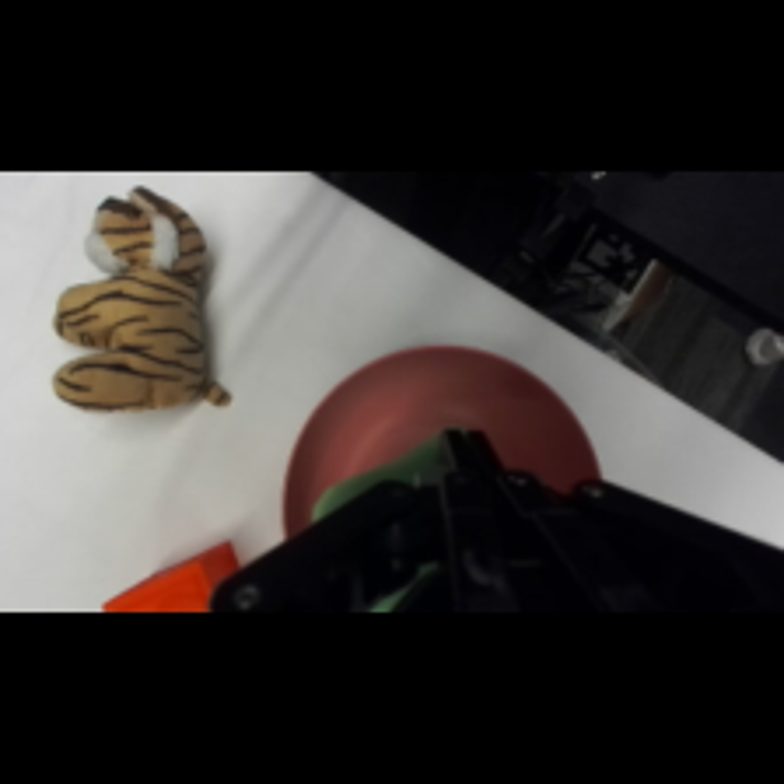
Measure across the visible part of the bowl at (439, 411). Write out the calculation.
Real size ≈ 14.9 cm
Opposite edges: (296, 450), (565, 405)
Size in the image = √((565 − 296)² + (450 − 405)²) = 273 px
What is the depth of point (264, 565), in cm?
8.9
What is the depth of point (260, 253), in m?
0.295
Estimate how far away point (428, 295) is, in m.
0.298
